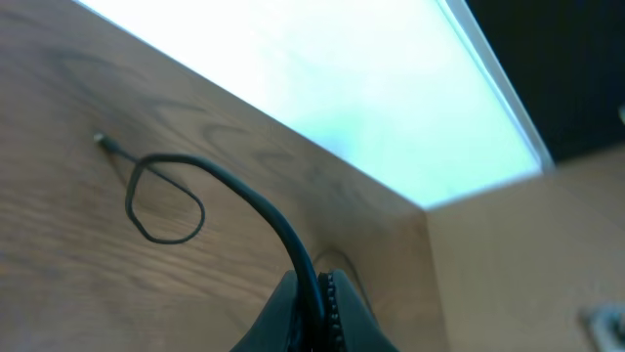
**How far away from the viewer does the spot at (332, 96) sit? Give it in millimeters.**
595 mm

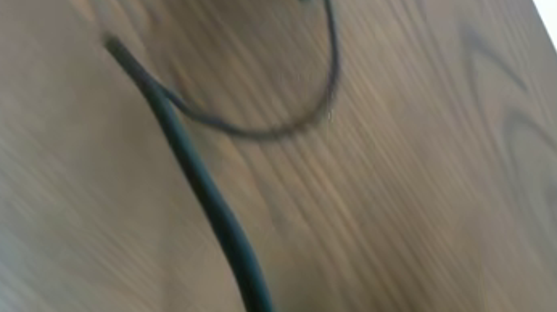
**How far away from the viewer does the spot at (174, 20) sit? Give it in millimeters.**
331 mm

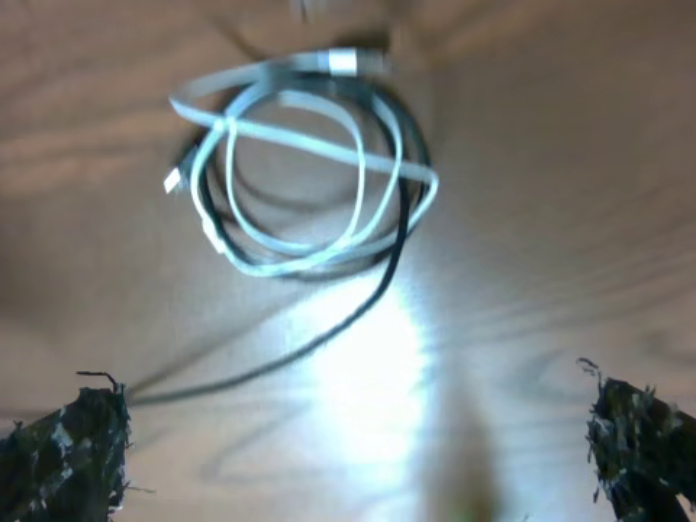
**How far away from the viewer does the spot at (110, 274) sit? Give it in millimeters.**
287 mm

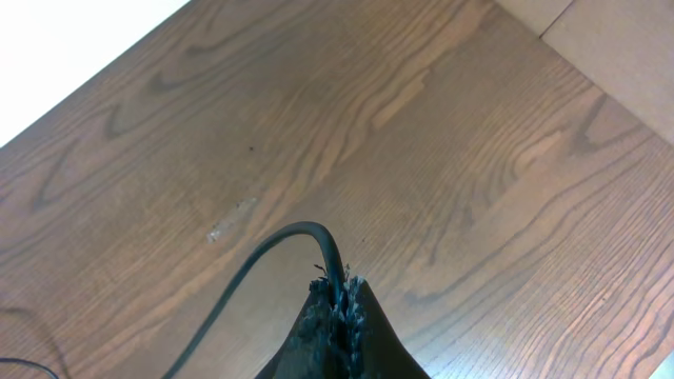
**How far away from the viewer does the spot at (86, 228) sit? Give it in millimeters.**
459 mm

